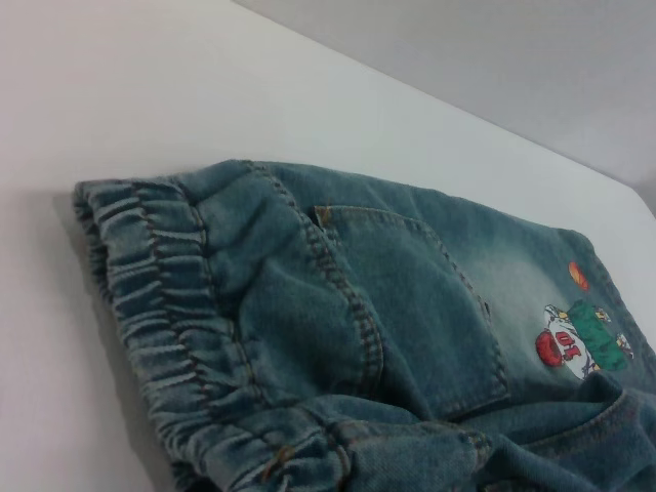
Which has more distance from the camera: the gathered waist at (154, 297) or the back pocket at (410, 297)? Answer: the back pocket
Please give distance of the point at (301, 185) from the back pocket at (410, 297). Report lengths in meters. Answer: 0.091 m
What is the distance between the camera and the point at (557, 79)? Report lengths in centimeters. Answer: 57.8 cm
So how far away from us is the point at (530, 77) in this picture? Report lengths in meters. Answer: 0.562 m
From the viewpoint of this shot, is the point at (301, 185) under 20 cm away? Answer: no
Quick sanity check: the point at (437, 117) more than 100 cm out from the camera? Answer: no
